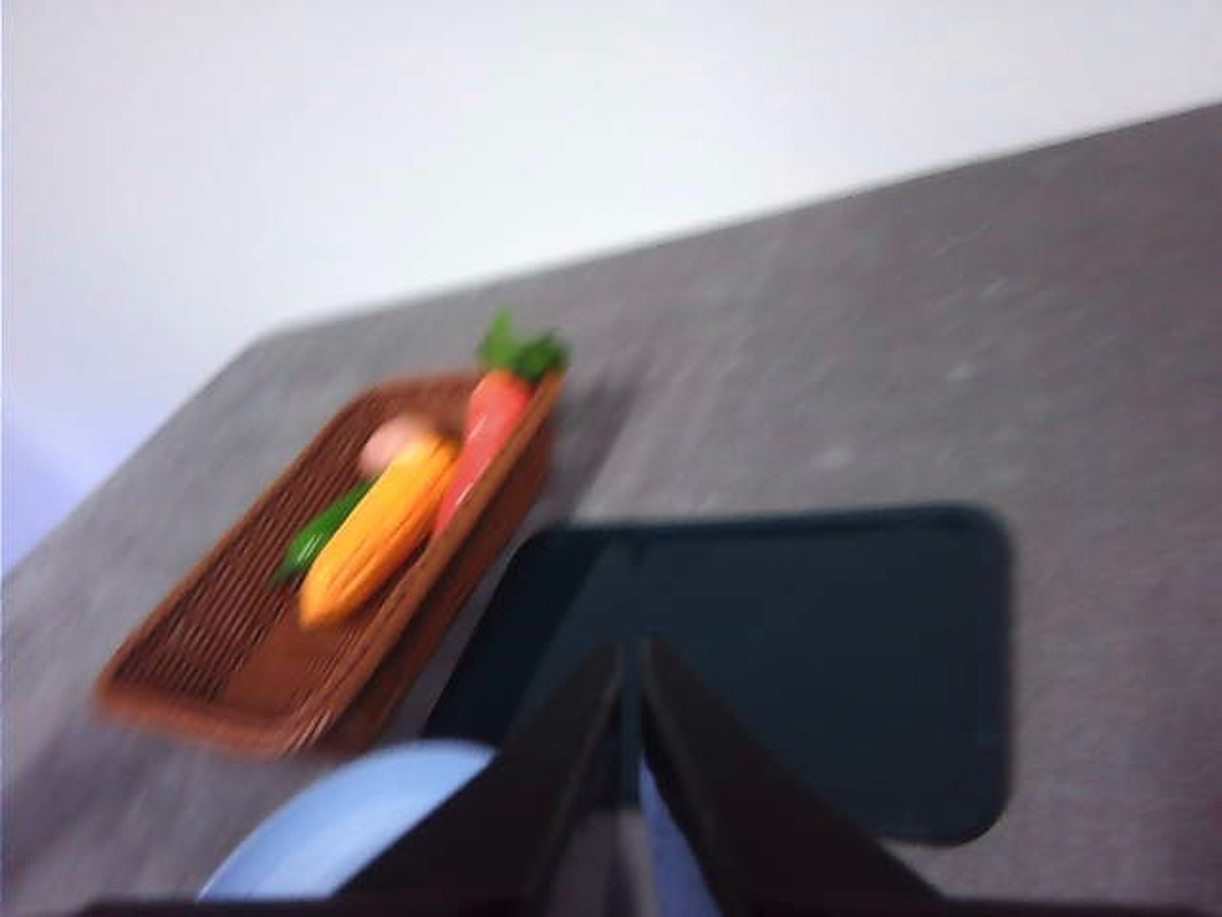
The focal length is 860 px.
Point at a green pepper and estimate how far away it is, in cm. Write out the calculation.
Location: (316, 533)
Edges: (275, 584), (351, 488)
Apparent span = sqrt((351 - 275)^2 + (584 - 488)^2) = 122 px
True span ≈ 8.4 cm
Distance = focal length * true span / apparent span = 860 * 8.4 / 122 = 59.2 cm
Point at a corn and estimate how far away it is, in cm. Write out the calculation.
Location: (388, 524)
Edges: (305, 628), (452, 444)
Apparent span = sqrt((452 - 305)^2 + (628 - 444)^2) = 236 px
True span ≈ 14.0 cm
Distance = focal length * true span / apparent span = 860 * 14.0 / 236 = 51.0 cm
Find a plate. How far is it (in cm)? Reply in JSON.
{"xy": [316, 841], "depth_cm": 38.6}
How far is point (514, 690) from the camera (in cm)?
43.3
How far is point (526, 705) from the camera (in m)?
0.421
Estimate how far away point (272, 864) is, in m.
0.380
